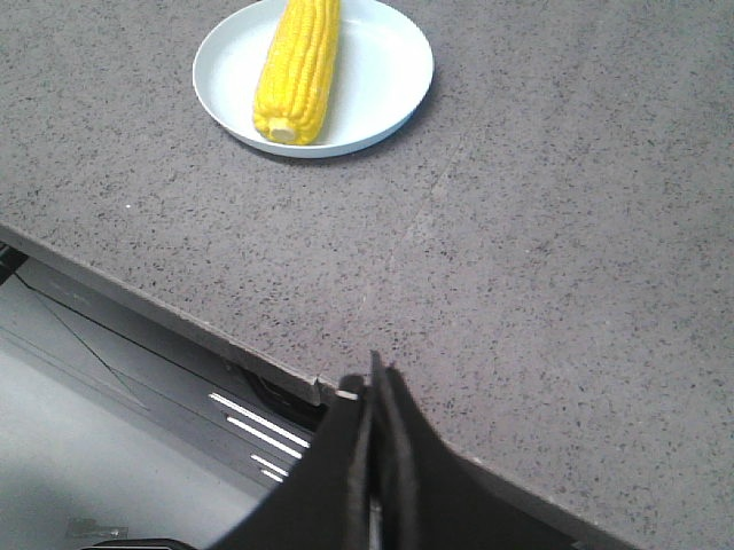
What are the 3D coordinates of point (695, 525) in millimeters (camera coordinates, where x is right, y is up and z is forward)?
(162, -129, 277)

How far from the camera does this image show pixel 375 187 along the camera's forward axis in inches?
15.60

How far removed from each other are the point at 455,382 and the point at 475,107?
22.8 centimetres

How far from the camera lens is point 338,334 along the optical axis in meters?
0.33

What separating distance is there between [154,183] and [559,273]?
0.28 m

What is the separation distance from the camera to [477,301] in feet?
1.14

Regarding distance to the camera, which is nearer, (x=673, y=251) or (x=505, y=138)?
(x=673, y=251)

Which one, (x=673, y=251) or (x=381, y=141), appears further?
(x=381, y=141)

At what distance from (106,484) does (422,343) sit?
3.260 ft

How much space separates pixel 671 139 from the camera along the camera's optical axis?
1.384 ft

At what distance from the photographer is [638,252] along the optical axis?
36.6 cm

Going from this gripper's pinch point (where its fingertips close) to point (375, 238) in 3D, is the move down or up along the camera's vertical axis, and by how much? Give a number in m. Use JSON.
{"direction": "up", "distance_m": 0.047}

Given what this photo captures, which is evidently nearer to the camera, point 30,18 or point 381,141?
point 381,141

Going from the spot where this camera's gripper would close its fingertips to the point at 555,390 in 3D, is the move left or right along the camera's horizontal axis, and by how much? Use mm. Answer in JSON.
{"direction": "right", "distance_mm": 104}

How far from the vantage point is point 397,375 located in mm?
111

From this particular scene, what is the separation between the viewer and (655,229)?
376 millimetres

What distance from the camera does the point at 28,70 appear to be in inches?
18.28

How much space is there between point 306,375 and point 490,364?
0.344 ft

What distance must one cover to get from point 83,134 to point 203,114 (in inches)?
3.49

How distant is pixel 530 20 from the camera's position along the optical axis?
50.4 cm

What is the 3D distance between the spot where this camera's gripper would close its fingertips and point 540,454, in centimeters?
21.2

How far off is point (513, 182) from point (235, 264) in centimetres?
19.9

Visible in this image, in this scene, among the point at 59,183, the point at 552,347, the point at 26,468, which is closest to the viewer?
the point at 552,347

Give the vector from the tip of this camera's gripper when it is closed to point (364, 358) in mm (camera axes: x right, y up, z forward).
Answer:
(-3, -24, 209)

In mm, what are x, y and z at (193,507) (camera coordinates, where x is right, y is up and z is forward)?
(-318, -459, 1064)

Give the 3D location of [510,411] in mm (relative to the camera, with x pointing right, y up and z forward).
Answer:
(80, -82, 308)

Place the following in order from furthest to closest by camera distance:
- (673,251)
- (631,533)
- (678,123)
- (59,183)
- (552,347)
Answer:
(678,123), (59,183), (673,251), (552,347), (631,533)
